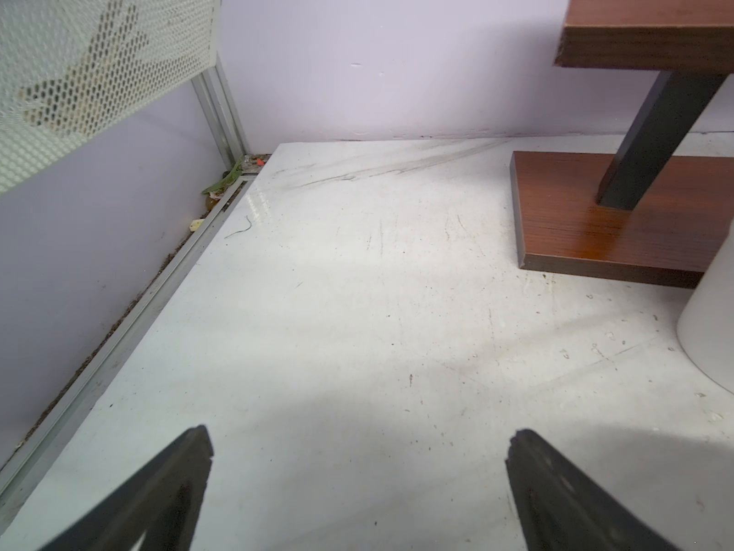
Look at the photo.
Give the depth of the wooden tiered stand at <597, 229> relative to the camera. -> 24.2 cm.
Which is closer to where the photo was taken from, the spot at <424, 349> or the spot at <329, 84>? -> The spot at <424, 349>.
Of the two, the spot at <440, 170> and the spot at <627, 307>, which one is farther back? -> The spot at <440, 170>.
